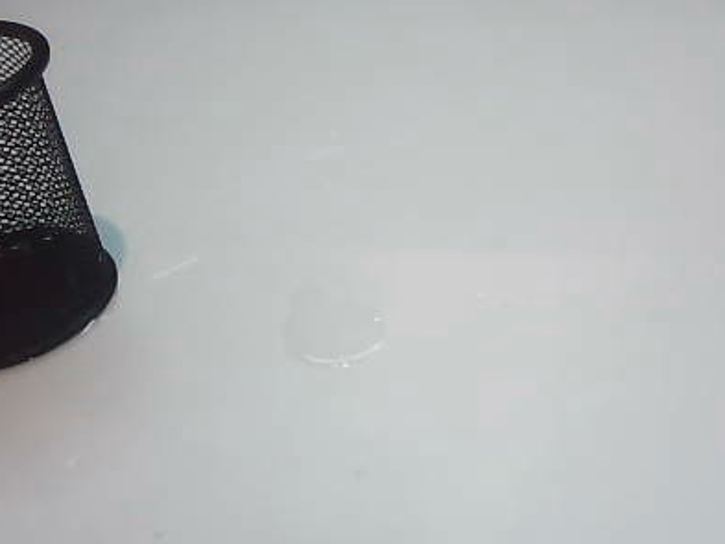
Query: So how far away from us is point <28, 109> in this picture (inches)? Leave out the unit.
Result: 11.0
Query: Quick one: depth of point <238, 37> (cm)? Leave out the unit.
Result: 53.7
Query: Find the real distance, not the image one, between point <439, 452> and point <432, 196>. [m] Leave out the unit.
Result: 0.145
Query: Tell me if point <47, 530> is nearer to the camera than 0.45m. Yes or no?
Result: Yes.
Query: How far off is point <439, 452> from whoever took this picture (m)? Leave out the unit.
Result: 0.260
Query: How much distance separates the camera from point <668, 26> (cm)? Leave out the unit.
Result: 49.7
